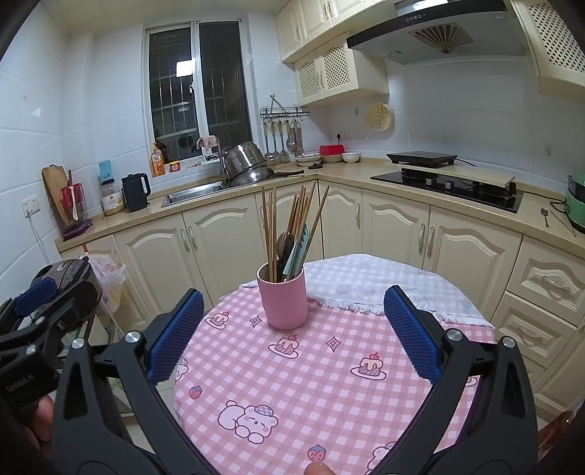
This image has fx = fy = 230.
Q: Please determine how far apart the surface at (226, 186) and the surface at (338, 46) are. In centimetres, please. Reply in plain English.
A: A string stretched from the surface at (226, 186) to the surface at (338, 46) would measure 127 cm.
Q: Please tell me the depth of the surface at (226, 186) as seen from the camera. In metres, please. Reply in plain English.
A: The camera is separated from the surface at (226, 186) by 1.52 m.
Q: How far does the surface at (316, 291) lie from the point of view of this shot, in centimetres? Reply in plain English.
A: Looking through the camera, the surface at (316, 291) is about 47 cm away.
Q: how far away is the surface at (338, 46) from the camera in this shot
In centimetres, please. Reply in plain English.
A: The surface at (338, 46) has a depth from the camera of 116 cm.
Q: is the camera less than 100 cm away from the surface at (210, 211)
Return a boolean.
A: false
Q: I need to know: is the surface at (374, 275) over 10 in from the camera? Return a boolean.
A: true
